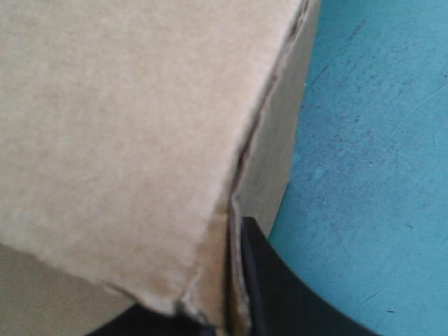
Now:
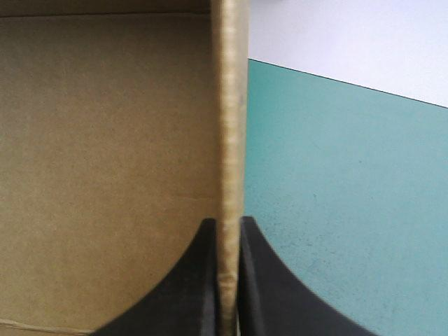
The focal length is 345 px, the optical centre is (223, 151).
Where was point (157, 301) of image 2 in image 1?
on the gripper
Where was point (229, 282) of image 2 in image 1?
moved
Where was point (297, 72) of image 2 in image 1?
out of view
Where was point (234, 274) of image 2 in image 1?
moved
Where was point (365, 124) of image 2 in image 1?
out of view
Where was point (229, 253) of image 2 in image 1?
moved
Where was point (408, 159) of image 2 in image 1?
out of view
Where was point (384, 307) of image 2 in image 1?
out of view
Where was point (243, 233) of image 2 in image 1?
on the gripper
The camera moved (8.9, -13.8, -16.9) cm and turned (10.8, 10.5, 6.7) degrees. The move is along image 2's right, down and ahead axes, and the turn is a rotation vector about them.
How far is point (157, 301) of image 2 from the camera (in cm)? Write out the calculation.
Match in image 1: it moves with the camera, so can't triangulate
Depth ~ 7.1 cm
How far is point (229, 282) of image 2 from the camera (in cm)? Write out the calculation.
Match in image 1: it moved, so can't triangulate
Depth ~ 9.5 cm
